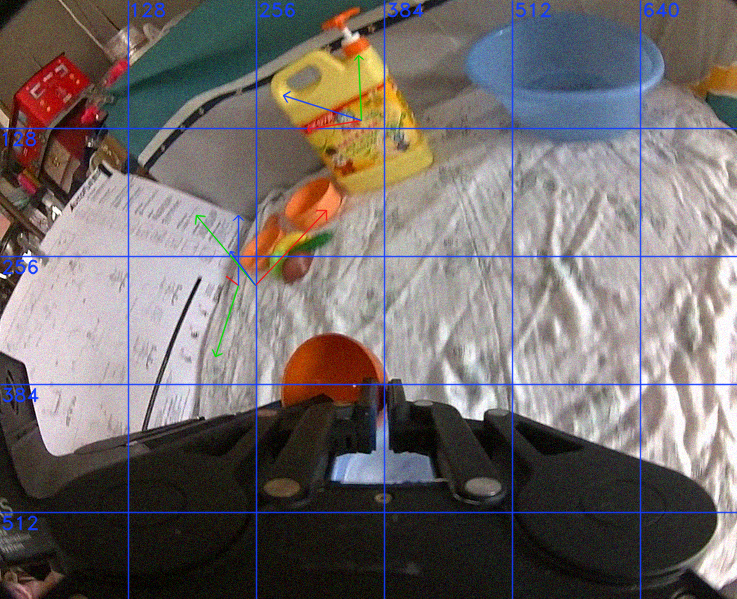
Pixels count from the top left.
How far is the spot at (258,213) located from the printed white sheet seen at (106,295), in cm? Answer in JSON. {"value_cm": 36.6}
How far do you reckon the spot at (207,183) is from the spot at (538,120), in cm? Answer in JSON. {"value_cm": 70.3}
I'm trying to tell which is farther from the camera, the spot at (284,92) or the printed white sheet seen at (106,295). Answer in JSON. {"value": "printed white sheet seen at (106,295)"}
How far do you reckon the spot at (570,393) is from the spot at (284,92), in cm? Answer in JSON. {"value_cm": 48.6}
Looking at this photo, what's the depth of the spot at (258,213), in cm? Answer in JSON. {"value_cm": 67.3}
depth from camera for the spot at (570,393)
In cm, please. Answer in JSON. {"value_cm": 22.8}
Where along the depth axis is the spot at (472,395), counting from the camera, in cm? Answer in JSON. {"value_cm": 26.9}
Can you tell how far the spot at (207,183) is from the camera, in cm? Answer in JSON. {"value_cm": 69.9}
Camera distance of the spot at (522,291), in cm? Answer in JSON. {"value_cm": 29.7}
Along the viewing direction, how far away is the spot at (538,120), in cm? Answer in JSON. {"value_cm": 34.2}
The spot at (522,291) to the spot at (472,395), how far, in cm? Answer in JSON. {"value_cm": 10.7}
